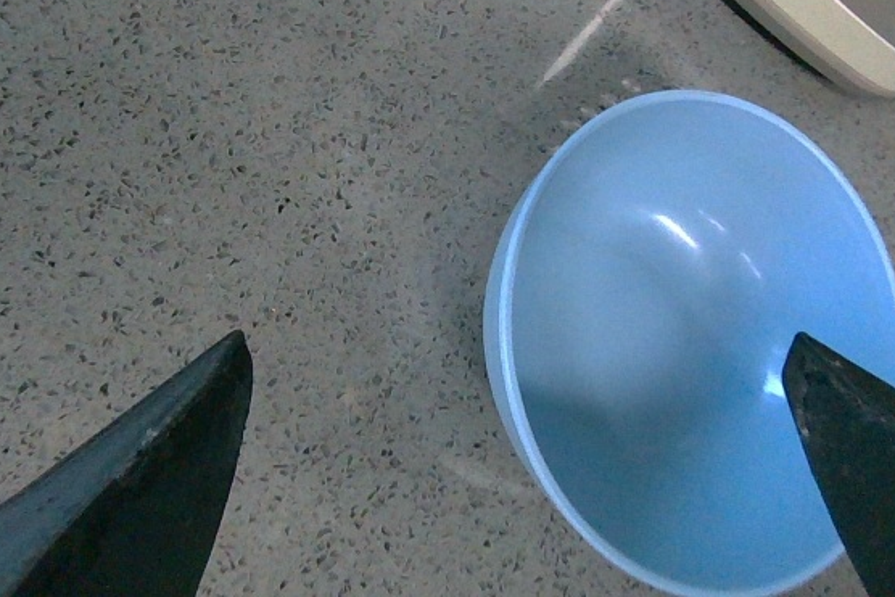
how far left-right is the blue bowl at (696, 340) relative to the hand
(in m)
right by 0.072m

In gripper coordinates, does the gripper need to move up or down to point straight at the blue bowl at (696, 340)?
down

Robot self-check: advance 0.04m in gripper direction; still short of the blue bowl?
yes

